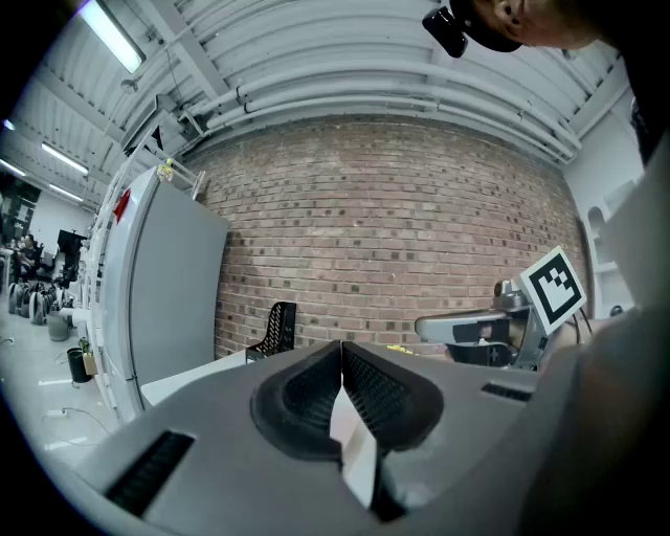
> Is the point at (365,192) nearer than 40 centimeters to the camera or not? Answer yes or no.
No.
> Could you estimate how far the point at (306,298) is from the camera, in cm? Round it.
79 centimeters.
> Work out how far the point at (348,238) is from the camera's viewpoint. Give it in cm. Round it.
82 centimeters.
